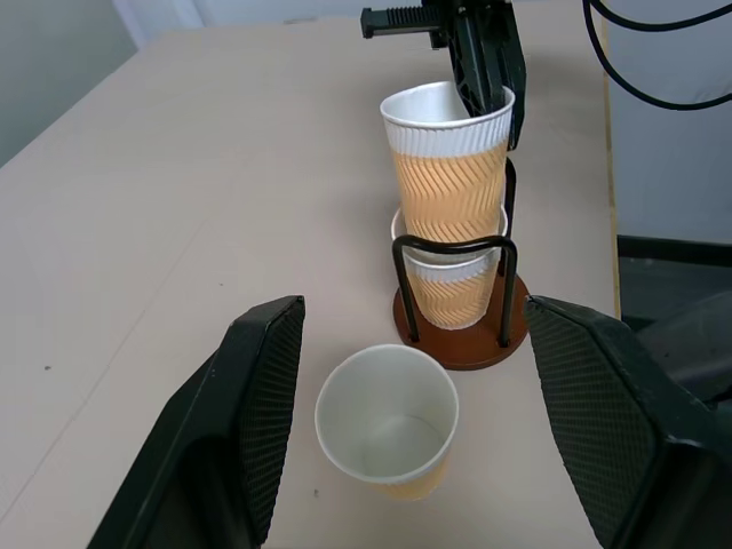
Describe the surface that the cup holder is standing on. It is standing on a pale, light-coloured tabletop with a few small dark specks.
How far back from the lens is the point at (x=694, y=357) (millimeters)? 460 millimetres from the camera.
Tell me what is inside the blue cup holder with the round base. The holder is black and brown, not blue; it has paper cups in it.
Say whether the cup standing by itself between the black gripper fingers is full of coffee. No, that cup looks empty.
